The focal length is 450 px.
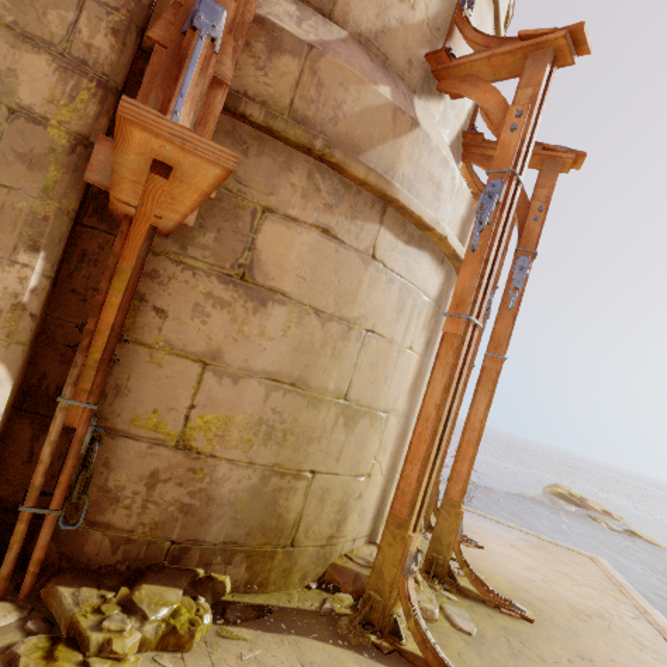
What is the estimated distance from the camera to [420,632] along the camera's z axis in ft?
10.4

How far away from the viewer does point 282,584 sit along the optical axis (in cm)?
354

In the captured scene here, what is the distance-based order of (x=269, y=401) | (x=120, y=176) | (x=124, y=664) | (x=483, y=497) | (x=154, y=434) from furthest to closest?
(x=483, y=497)
(x=269, y=401)
(x=154, y=434)
(x=124, y=664)
(x=120, y=176)

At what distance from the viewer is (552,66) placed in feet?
12.6

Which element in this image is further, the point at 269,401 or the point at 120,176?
the point at 269,401

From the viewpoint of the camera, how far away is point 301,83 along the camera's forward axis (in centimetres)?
329

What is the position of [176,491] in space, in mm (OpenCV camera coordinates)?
(-1077, 1091, 3040)

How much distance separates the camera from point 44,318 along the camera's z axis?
9.35 ft

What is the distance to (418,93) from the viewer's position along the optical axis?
440 cm

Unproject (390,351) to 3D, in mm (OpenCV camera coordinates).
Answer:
(508, 165, 4033)

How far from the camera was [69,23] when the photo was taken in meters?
2.60

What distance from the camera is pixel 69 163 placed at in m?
2.56

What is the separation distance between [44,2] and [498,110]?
3383mm

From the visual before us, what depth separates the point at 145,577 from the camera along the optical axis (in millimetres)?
2795

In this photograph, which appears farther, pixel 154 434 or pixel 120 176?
pixel 154 434

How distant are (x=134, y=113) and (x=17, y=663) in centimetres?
249

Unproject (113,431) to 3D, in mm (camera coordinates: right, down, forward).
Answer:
(-1439, 643, 2899)

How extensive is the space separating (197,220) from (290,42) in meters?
1.44

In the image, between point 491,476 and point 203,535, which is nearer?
point 203,535

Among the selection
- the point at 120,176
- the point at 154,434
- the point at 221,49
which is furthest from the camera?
the point at 154,434

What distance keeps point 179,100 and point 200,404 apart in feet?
6.07

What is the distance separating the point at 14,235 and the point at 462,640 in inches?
171

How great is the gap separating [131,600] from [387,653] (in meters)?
1.81
